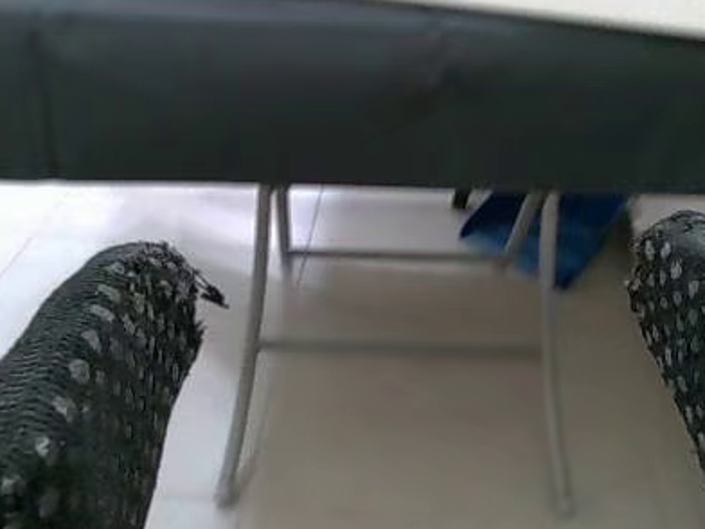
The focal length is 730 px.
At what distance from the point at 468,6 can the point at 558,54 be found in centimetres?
6.2

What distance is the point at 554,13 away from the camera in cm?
39.9

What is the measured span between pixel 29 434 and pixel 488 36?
0.368 m

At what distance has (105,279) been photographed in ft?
0.283

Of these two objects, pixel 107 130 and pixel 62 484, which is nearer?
pixel 62 484

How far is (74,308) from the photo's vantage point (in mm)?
75

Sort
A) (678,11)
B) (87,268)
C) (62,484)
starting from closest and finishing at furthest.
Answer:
(62,484), (87,268), (678,11)

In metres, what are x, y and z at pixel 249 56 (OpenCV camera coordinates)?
(-0.057, -0.114, 0.395)

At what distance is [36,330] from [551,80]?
14.16 inches

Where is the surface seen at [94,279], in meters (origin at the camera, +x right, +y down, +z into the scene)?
(-0.030, 0.002, 0.086)

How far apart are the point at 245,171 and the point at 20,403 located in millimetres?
361

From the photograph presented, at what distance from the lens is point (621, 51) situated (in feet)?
1.257

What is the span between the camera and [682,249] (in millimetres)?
87

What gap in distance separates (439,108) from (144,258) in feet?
1.052

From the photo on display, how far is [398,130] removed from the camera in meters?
0.402

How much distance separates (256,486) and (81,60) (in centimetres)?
74.4

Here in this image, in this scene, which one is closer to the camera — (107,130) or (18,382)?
(18,382)

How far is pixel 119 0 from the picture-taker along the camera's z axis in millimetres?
409

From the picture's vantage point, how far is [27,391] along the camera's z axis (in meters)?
0.065

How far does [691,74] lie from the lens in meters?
0.382

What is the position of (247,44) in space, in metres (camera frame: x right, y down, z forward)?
(-0.058, -0.121, 0.394)

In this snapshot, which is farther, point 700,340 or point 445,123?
point 445,123

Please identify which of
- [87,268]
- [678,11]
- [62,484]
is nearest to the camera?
[62,484]
